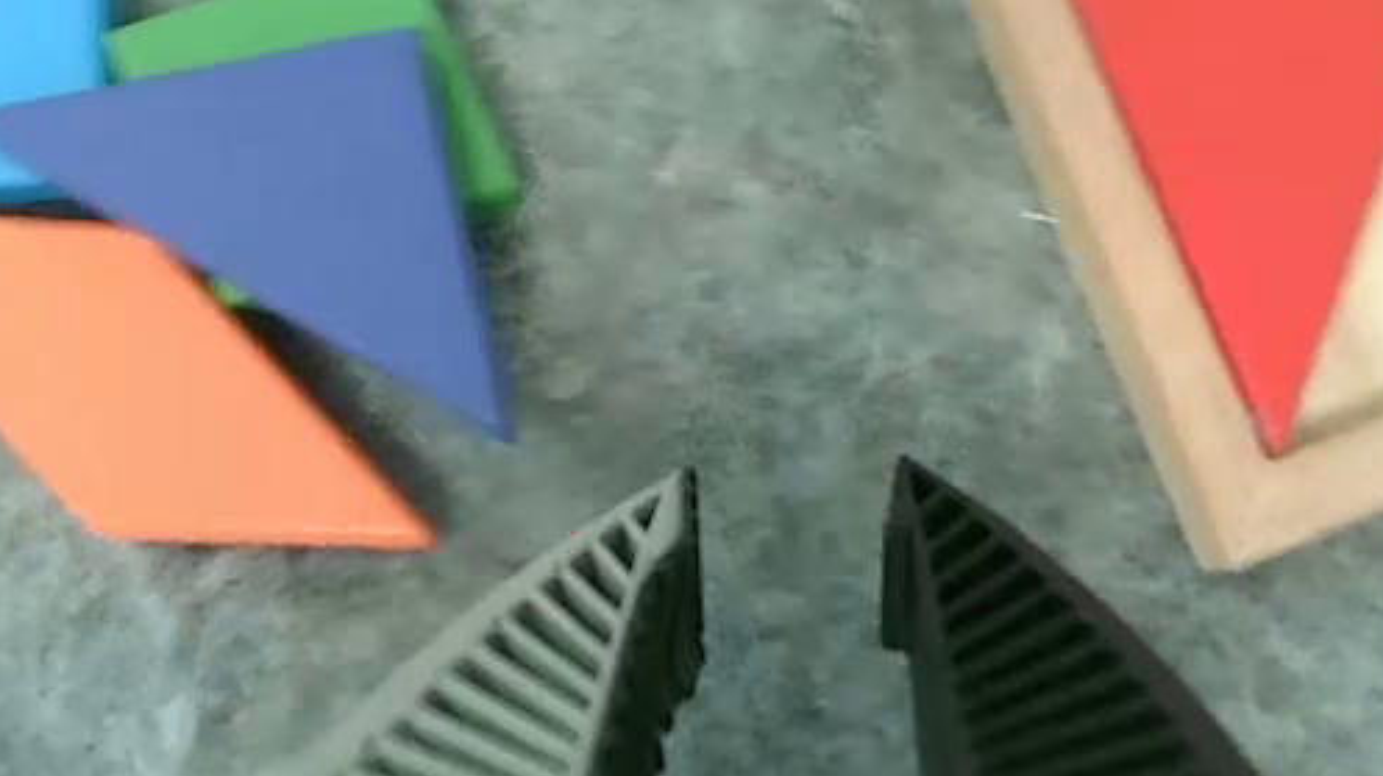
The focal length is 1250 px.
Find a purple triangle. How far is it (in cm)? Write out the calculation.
Position in the image: (290, 171)
Endpoints: (234, 282), (376, 34)
Size in the image = sqrt((376 - 234)^2 + (282 - 34)^2) = 286 px
Real size: about 3.0 cm
Depth = focal length * real size / size in the image = 1250 * 3.0 / 286 = 13.1 cm
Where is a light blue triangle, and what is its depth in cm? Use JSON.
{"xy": [32, 40], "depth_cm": 13.5}
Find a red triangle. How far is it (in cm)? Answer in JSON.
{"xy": [1261, 45], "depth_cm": 15.1}
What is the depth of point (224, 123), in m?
0.130
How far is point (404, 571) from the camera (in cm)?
13.6
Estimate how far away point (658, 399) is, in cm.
14.2
